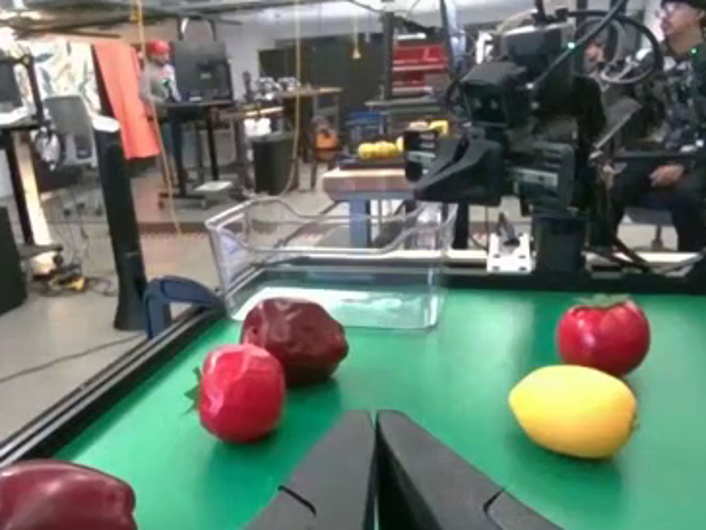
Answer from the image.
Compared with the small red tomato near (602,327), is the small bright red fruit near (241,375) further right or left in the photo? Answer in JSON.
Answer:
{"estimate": "left"}
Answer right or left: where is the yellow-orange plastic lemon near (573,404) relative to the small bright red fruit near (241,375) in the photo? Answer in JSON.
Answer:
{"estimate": "right"}
